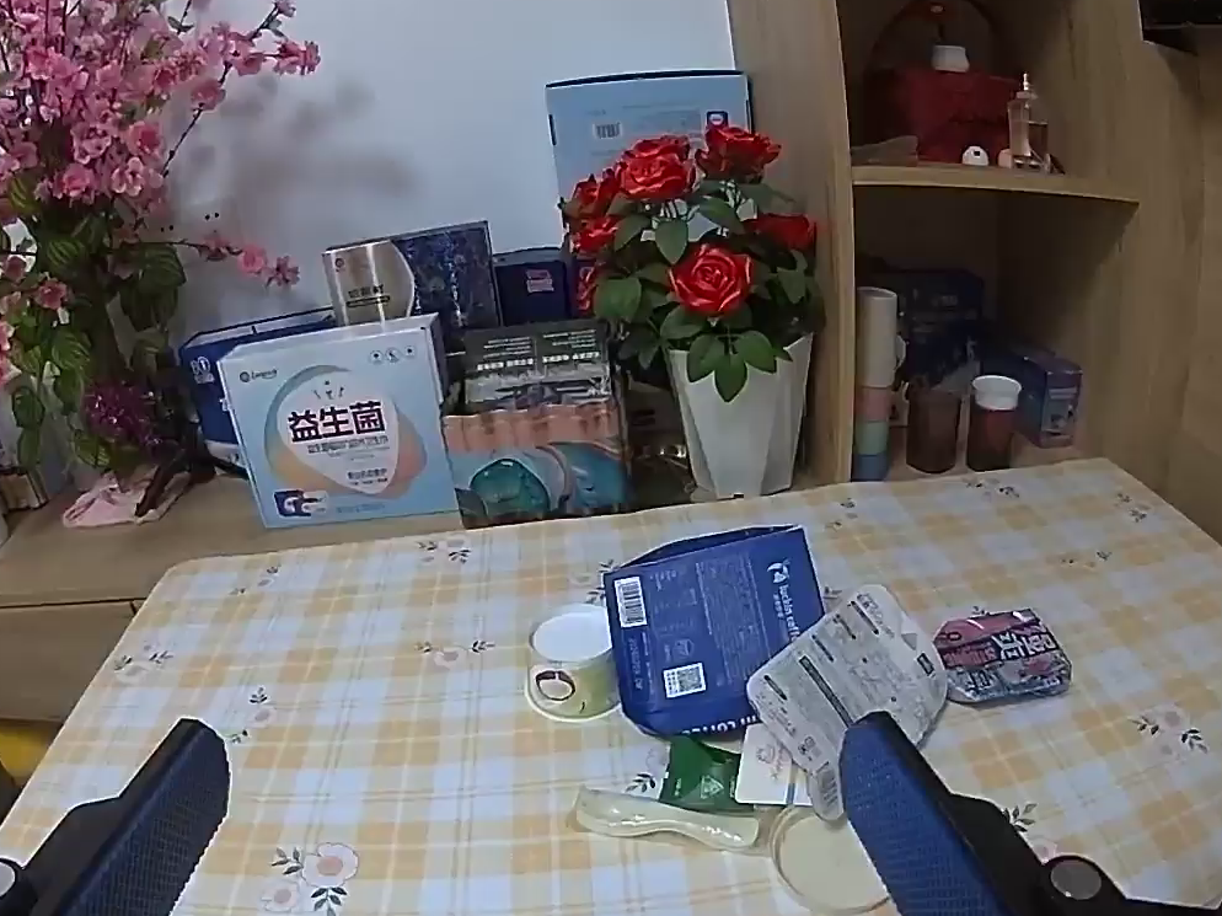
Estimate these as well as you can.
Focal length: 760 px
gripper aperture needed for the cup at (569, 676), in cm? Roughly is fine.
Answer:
6 cm.
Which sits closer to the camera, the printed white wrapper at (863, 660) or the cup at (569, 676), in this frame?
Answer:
The printed white wrapper.
